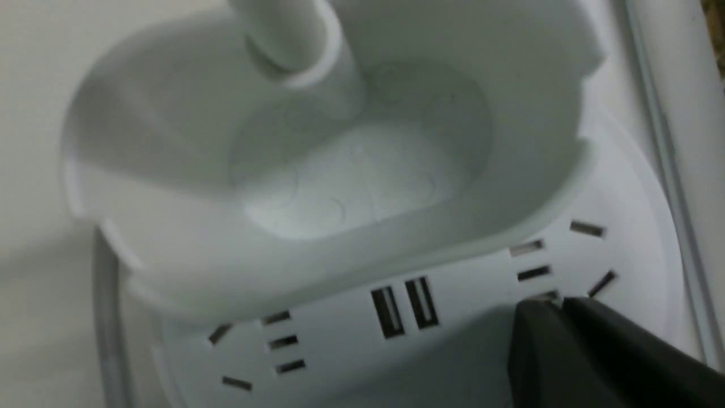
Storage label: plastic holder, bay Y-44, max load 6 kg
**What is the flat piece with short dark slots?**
It is a pale plastic base or tray with a rounded edge.

**which of the point at (266, 199) and the point at (46, 278) does the camera see from farther away
Answer in a sentence.**
I'd go with the point at (46, 278).

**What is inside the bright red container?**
The container is white, not red, and a white tube-like piece extends into it.

**Which object lies further away from the lens, the point at (704, 351) or the spot located at (351, 169)? Answer in a sentence.**
The point at (704, 351) is further away.

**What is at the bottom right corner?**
A dark gripper finger

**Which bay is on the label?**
The label gives bay Y-44.

